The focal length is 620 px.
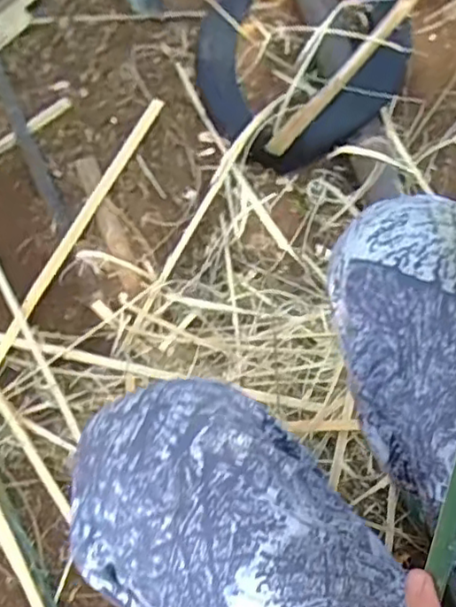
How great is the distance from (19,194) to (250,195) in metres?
0.34

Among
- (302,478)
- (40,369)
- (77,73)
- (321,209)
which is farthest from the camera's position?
(77,73)

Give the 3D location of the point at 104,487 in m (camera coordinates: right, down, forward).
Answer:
(-0.065, 0.100, 0.332)

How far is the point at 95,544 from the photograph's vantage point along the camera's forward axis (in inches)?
13.64

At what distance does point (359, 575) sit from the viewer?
0.35 m

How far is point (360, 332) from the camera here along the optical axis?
0.43 meters

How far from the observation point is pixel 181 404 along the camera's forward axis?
345mm

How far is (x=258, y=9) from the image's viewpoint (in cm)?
131.1

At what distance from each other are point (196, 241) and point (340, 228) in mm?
220

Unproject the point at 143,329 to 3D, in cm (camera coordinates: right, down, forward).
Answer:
(-11.1, 4.8, 91.9)

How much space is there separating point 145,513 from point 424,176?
84.9cm

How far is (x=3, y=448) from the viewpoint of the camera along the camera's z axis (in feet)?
2.82

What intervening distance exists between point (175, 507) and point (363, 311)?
18.8cm

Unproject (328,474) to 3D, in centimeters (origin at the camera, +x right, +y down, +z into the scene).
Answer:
(13.1, 22.5, 78.6)

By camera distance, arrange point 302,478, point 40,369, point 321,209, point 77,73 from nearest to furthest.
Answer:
point 302,478, point 40,369, point 321,209, point 77,73

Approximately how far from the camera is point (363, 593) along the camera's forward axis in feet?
1.12

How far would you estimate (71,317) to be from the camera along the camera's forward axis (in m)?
0.97

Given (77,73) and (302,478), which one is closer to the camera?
(302,478)

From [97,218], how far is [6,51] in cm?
33.4

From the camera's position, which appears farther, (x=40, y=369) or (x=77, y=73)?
(x=77, y=73)

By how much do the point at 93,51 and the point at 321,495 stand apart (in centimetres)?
98.6

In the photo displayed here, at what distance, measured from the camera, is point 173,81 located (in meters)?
1.18
